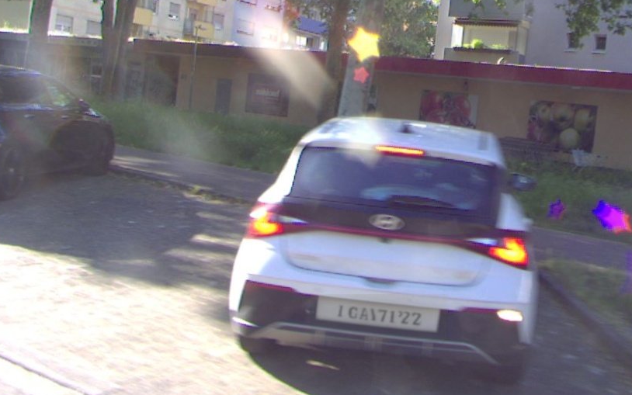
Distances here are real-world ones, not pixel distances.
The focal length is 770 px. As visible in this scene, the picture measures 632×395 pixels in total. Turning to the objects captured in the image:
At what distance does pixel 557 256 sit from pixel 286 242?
4673 millimetres

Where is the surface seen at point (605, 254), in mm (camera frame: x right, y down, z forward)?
(3337, 657, 8468)

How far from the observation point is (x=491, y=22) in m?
34.0

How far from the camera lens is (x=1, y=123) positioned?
364 inches

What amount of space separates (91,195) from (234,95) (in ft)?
107

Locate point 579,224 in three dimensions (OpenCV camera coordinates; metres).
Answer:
(3.80, 0.39, 10.65)

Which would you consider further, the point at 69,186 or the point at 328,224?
the point at 69,186

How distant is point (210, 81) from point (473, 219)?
4082 cm

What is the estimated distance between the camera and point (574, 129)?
1192 inches

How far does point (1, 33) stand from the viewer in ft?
173

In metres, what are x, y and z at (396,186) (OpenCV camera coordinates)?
(0.48, -0.06, 4.53)

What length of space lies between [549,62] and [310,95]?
1235cm

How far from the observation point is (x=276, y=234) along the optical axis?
442cm

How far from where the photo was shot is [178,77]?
49247mm

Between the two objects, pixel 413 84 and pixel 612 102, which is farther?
pixel 413 84

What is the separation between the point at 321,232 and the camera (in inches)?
167

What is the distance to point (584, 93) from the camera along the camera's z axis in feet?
98.5

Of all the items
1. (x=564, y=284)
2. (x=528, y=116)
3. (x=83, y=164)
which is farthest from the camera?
(x=528, y=116)

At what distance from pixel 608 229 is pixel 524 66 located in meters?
25.0

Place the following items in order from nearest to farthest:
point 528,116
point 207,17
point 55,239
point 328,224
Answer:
point 328,224 < point 55,239 < point 528,116 < point 207,17

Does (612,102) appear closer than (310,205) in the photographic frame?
No

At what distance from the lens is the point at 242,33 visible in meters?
73.8

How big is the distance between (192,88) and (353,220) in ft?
136
